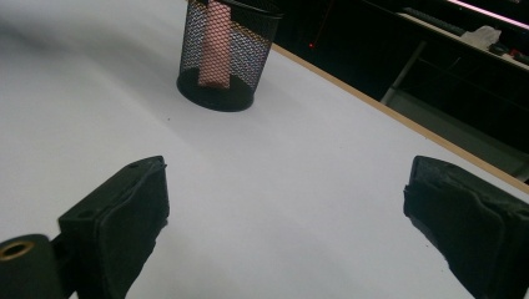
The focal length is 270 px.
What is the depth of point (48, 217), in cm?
13.8
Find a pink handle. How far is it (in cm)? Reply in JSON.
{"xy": [215, 42], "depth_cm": 22.8}
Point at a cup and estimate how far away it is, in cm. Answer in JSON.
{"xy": [226, 56], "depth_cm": 23.6}
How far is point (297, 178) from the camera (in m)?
0.22
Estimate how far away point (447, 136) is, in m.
1.52
